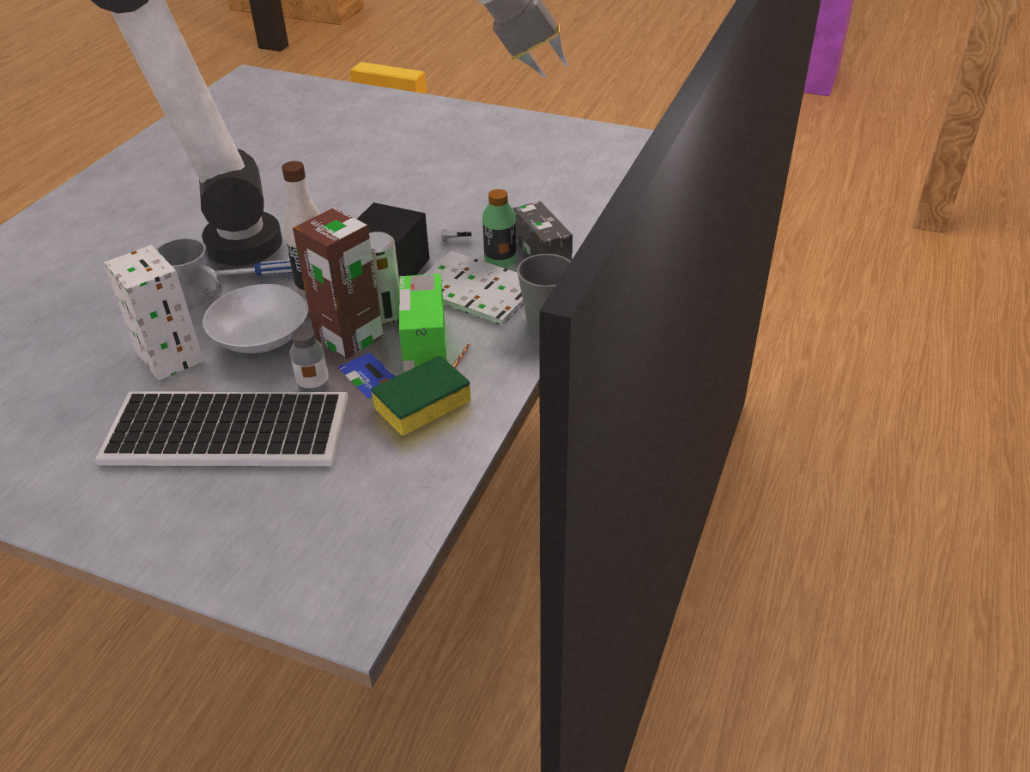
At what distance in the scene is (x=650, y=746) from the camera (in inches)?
63.30

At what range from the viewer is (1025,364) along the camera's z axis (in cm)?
233.5

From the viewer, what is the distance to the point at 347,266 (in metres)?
1.280

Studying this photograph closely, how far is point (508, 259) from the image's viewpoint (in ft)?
5.001

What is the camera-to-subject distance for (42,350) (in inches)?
54.80

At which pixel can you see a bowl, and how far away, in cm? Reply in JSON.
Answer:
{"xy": [256, 317], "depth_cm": 143.3}

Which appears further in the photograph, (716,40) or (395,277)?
(395,277)

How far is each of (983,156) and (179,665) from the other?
2.866 m

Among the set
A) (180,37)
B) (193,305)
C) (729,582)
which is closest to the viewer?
(180,37)

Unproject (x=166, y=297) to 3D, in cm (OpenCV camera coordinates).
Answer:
(-46.7, -11.9, 127.4)

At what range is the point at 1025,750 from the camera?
1591 mm

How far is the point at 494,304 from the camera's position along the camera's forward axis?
1.436 m

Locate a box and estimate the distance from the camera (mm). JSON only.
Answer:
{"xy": [542, 232], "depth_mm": 1497}

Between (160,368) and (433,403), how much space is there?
0.398 m

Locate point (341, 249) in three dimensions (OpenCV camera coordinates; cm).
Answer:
(-23.0, -18.1, 125.7)

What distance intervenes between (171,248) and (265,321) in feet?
0.657

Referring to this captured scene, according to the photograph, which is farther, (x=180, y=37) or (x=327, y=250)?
(x=180, y=37)

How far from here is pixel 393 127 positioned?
1915mm

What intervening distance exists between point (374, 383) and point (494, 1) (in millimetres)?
609
